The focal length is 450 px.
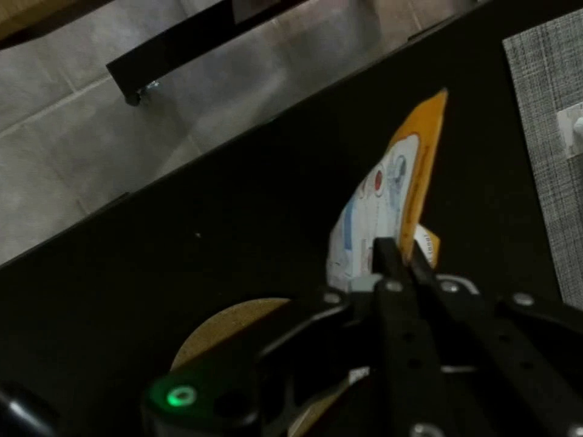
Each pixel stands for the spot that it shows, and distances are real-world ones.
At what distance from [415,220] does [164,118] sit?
1.014 meters

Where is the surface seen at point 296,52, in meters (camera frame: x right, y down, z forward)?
(0.012, -0.396, 1.063)

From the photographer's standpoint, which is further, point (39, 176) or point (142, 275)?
point (39, 176)

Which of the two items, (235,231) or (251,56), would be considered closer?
(235,231)

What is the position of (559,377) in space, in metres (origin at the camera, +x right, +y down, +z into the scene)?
(0.050, 0.030, 0.081)

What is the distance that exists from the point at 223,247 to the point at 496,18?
301 mm

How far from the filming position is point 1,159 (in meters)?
1.076

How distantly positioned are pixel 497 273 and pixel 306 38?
0.814 metres

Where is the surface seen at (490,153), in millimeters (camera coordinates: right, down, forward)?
(179, -59, 392)

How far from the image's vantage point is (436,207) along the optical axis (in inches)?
15.75

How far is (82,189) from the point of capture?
3.618 ft

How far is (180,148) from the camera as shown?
3.594 ft

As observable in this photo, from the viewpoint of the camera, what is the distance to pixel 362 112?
375mm

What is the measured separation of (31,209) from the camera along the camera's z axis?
110.6 centimetres

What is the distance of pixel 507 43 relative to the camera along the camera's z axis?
36.8 cm

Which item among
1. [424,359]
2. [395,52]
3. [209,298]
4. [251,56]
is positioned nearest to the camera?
[424,359]

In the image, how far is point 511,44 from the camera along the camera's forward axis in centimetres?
36.8

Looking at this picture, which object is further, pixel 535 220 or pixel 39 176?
pixel 39 176

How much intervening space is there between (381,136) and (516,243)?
0.556 ft

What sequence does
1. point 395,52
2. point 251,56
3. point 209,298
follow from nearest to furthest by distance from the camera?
point 395,52 → point 209,298 → point 251,56

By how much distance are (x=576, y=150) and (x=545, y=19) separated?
120mm

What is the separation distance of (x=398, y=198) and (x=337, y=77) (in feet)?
3.228

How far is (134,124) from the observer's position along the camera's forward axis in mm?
1075
